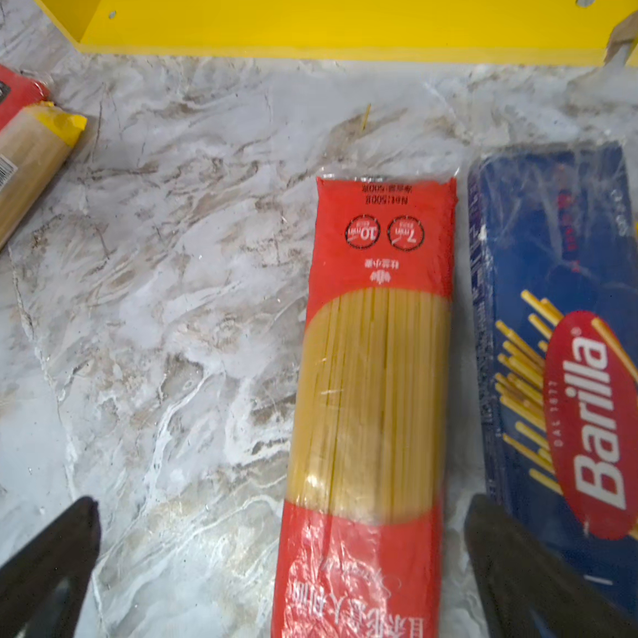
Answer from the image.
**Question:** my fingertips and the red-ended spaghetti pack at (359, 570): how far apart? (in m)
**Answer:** 0.110 metres in a straight line.

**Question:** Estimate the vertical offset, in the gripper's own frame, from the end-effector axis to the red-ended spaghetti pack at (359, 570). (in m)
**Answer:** The gripper should go 0.095 metres down.

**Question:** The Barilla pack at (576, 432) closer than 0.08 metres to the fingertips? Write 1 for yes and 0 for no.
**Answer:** 0

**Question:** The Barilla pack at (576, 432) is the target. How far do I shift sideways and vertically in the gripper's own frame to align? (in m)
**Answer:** It's 0.122 metres right and 0.025 metres down.

